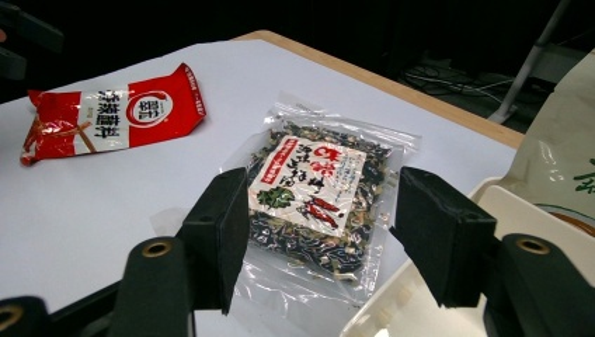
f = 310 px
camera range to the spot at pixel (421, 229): 8.4 cm
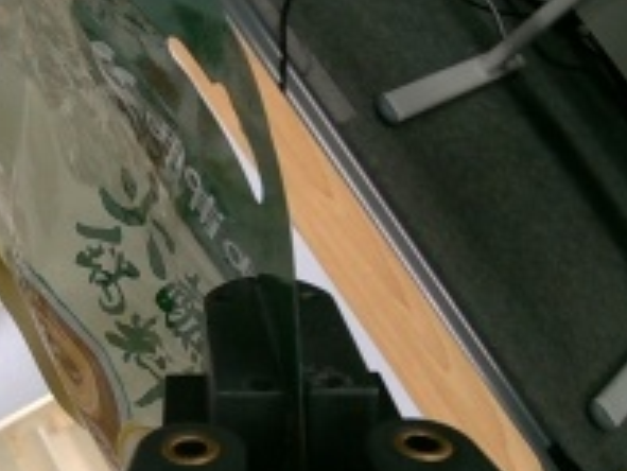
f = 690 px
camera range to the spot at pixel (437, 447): 7.2 cm
